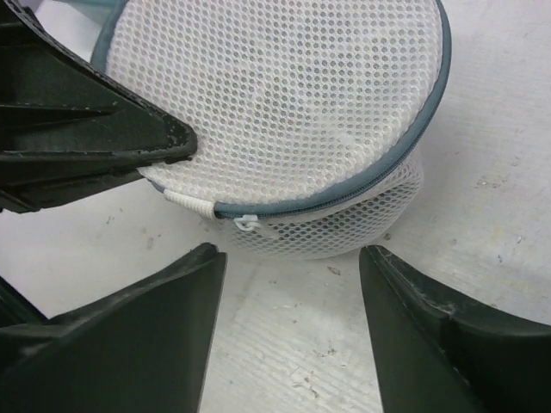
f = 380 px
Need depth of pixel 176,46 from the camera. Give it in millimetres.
180
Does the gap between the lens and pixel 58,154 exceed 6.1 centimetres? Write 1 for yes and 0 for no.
1
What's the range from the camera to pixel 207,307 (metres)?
0.137
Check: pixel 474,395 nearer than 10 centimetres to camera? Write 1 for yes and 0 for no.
1
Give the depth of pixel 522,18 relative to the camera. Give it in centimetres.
26.6
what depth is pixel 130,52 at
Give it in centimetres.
17.7
